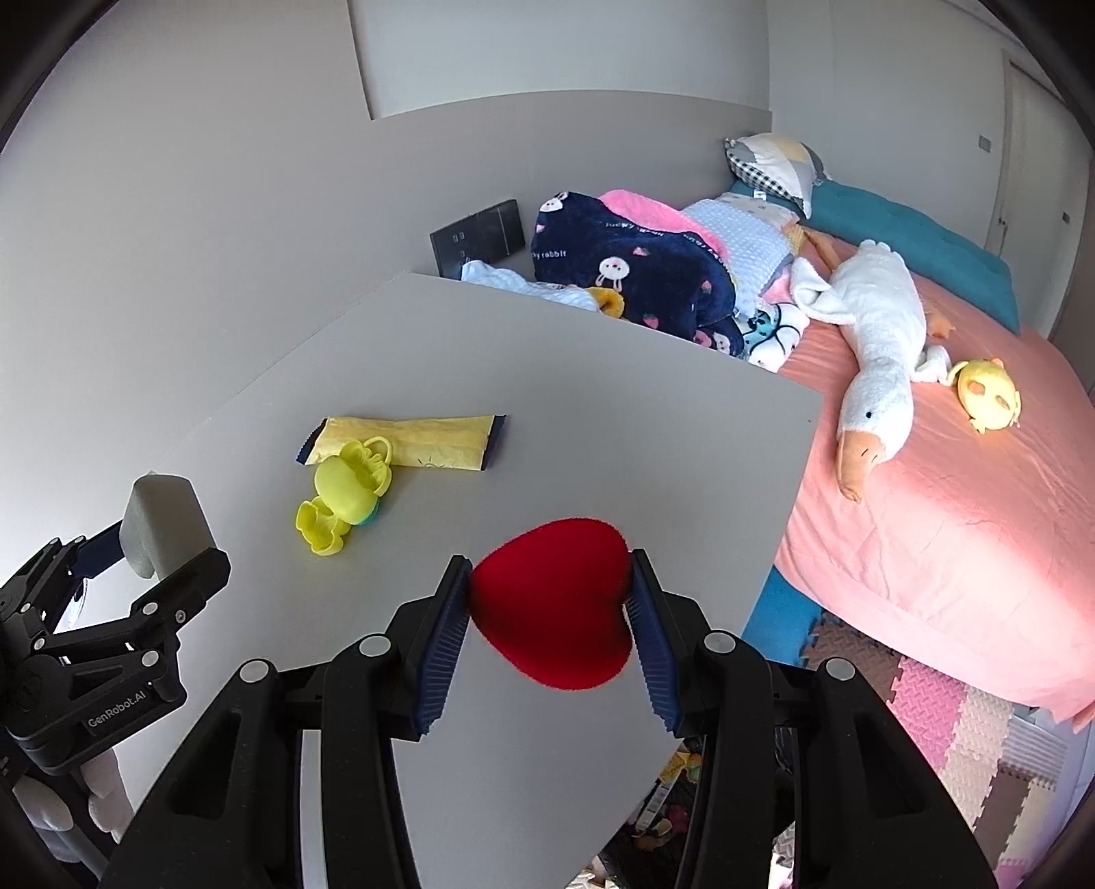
The estimated width of the red foam heart is 4.0cm.
